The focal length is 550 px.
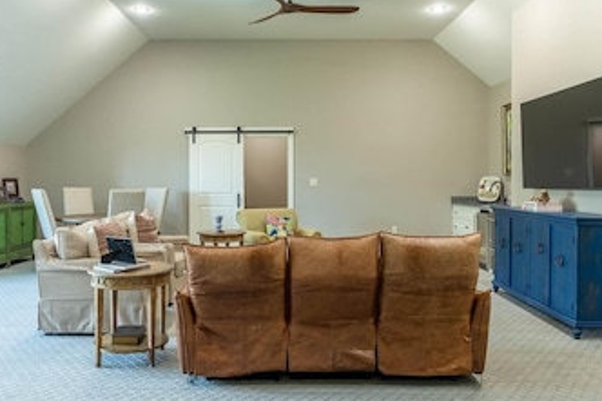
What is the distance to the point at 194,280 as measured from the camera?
3.35 meters

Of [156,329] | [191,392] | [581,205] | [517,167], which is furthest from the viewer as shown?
[517,167]

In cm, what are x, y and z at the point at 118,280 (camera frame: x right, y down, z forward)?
(-126, 55, 376)

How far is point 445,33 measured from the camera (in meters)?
8.64

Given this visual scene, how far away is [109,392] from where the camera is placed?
335cm

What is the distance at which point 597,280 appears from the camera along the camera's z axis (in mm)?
4557

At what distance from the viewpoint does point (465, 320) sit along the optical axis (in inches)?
138

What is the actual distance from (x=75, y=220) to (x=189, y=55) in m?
3.24

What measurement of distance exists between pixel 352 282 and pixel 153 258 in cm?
258

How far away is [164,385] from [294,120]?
624 centimetres

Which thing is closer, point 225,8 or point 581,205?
point 581,205

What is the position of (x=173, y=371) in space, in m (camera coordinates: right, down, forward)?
(-0.88, 1.16, 3.76)

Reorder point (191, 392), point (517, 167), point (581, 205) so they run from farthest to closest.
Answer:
point (517, 167), point (581, 205), point (191, 392)

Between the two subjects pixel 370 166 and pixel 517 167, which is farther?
pixel 370 166

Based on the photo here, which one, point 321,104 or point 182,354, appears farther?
point 321,104

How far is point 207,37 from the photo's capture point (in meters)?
8.87

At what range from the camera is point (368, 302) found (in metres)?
3.48

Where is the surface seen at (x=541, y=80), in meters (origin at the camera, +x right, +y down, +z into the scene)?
(2.50, -1.26, 5.88)

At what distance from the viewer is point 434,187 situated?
9291 mm

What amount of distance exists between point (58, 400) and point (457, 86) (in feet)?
25.9

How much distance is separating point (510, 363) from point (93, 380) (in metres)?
2.87

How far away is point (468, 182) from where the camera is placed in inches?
365

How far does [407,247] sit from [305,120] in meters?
6.00
